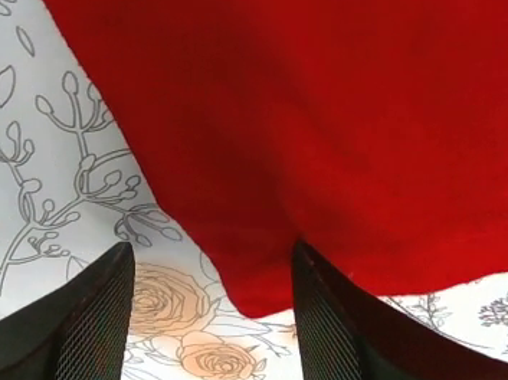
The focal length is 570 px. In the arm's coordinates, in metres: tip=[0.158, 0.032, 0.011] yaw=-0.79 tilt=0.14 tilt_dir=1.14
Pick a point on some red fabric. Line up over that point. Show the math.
Red fabric: pixel (386, 45)
Going straight down, the gripper lands at: (211, 245)
Offset right in the image ≈ 0.034 m
Offset up in the image ≈ 0.061 m
Image right, in the arm's axes = (cos(yaw), sin(yaw)) = (cos(-0.79), sin(-0.79)) = (0.704, -0.710)
Image up, in the arm's axes = (-sin(yaw), cos(yaw)) = (0.710, 0.704)
Move = offset right × image right + offset up × image up = 0.034 × (0.704, -0.710) + 0.061 × (0.710, 0.704) = (0.067, 0.019) m
New position = tip + move = (0.158, 0.032) + (0.067, 0.019) = (0.225, 0.051) m
Distance to move = √(0.067² + 0.019²) = 0.070 m
Lined up to begin with (within 0.02 m)? 0.070 ≥ 0.02, so no
